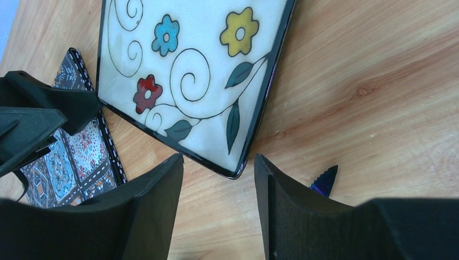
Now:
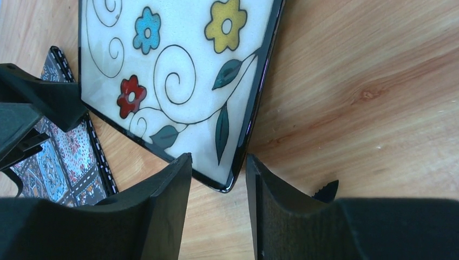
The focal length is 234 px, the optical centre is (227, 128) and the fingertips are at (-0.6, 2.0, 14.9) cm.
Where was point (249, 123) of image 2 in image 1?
[258, 118]
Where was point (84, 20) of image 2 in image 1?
[105, 25]
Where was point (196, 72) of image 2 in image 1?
[210, 73]
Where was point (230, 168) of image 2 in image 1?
[239, 157]
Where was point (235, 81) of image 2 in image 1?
[246, 81]
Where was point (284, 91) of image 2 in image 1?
[290, 90]
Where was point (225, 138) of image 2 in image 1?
[235, 130]
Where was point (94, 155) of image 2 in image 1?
[107, 150]
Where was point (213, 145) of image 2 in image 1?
[224, 137]
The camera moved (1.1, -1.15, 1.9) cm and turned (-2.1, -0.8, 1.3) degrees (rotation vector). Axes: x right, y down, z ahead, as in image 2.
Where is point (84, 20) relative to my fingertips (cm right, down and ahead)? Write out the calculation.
In image 1: (105, 25)
Lens distortion: small
With the camera's turn undone = (105, 25) rotated by (2.1, 0.8, -1.3) degrees = (105, 18)
Disparity in x = 105 - 84 = 21 px
Pixels from centre = 105 - 227 = -122 px
Depth = (focal length * move right - pixels from centre * move ahead) / disparity = (234 * 1.1 - (-122) * 1.9) / 21 = (257.4 - (-231.8)) / 21 = 489.2 / 21 = 23.3 cm
Right of the camera ~ -14.5 cm
Down from the camera ~ -10.9 cm
From the fingertips = (right, down, depth) - fingertips = (-14.5, -10.9, 23.3) - (-0.6, 2.0, 14.9) = (-13.9, -12.9, 8.4) cm
Between the fingers? no
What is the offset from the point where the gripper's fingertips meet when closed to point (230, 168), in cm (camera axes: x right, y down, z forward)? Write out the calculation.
In image 1: (239, 157)
Lens distortion: small
With the camera's turn undone = (239, 157) rotated by (2.1, 0.8, -1.3) degrees = (243, 148)
Disparity in y = 148 - 168 = -20 px
Pixels from centre = 148 - 128 = 20 px
Depth = (focal length * move down - pixels from centre * move ahead) / disparity = (234 * (-1.15) - 20 * 1.9) / (-20) = (-269.1 - 38) / (-20) = -307.1 / (-20) = 15.4 cm
Right of the camera = (x - centre x) * depth / focal length = (230 - 227) * 15.4 / 234 = 0.2 cm
Down from the camera = (y - centre y) * depth / focal length = (168 - 128) * 15.4 / 234 = 2.6 cm
From the fingertips = (right, down, depth) - fingertips = (0.2, 2.6, 15.4) - (-0.6, 2.0, 14.9) = (0.8, 0.6, 0.5) cm
Between the fingers? yes
